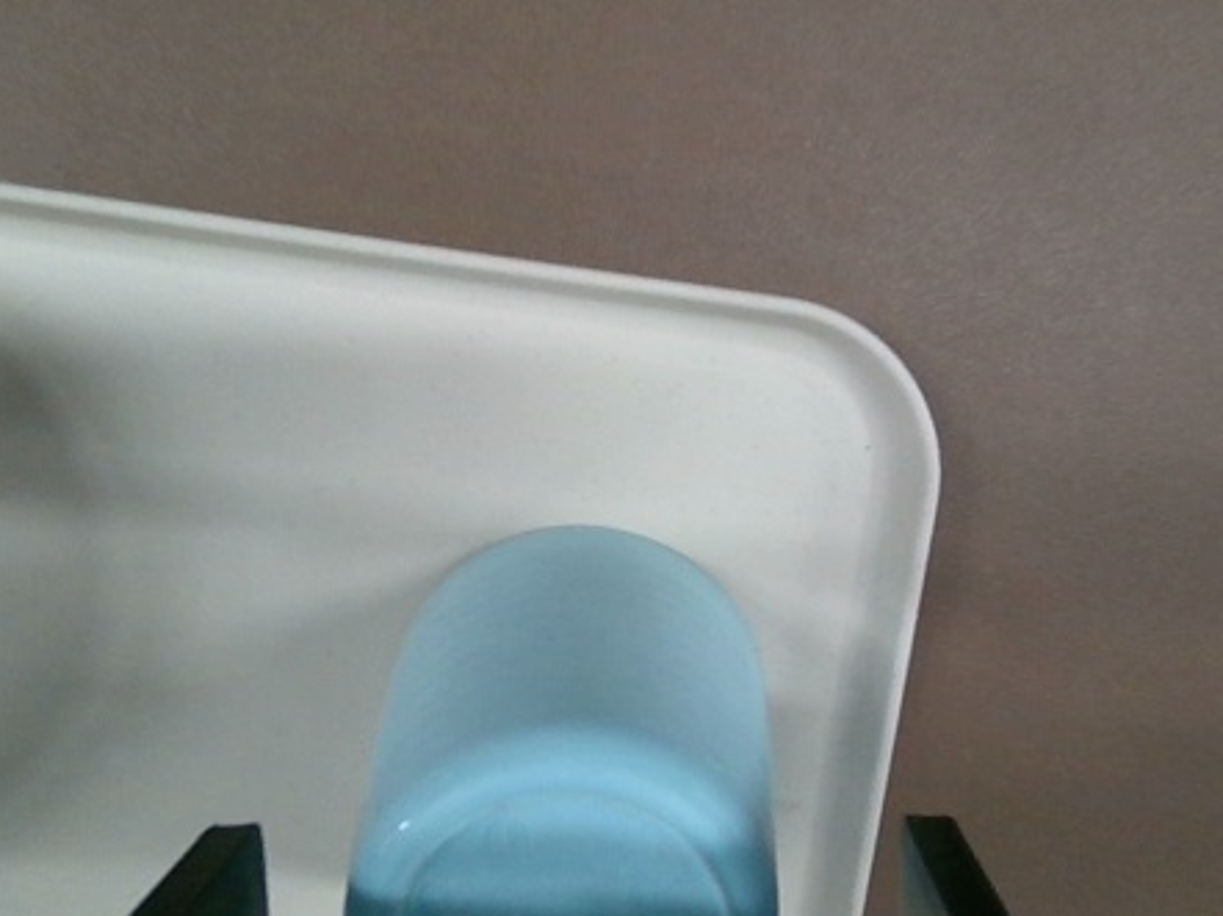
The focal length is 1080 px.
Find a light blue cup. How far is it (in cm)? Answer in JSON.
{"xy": [568, 823], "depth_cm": 12.9}
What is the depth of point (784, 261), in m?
0.209
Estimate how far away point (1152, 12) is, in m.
0.208
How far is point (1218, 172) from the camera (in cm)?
21.3
